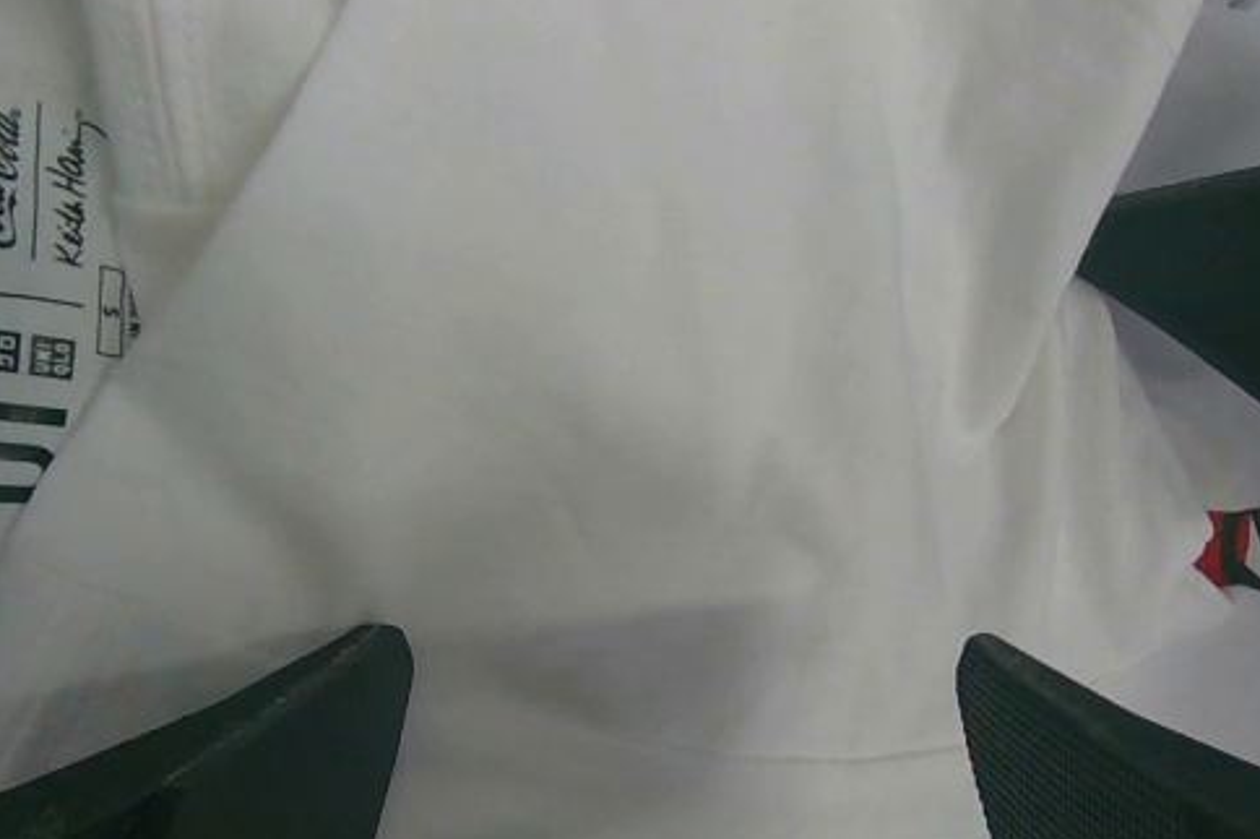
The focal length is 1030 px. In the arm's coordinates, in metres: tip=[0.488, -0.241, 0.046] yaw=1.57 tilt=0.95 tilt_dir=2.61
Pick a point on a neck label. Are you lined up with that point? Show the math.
Neck label: at (27, 287)
Where the gripper would land if lowered vertically: (598, 630)
Error right in the picture ≈ -0.077 m
Error up in the picture ≈ 0.049 m
Picture right, in the arm's axes = (cos(yaw), sin(yaw)) = (cos(1.57), sin(1.57)) = (0.001, 1.000)
Picture up, in the arm's axes = (-sin(yaw), cos(yaw)) = (-1.000, 0.001)
Move = error right · picture right + error up · picture up = -0.077 · (0.001, 1.000) + 0.049 · (-1.000, 0.001) = (-0.049, -0.077) m
New position = tip + move = (0.488, -0.241) + (-0.049, -0.077) = (0.439, -0.318) m
Distance to move = √((-0.049)² + (-0.077)²) = 0.091 m
Lined up (within 0.02 m)? 0.091 ≥ 0.02, so no
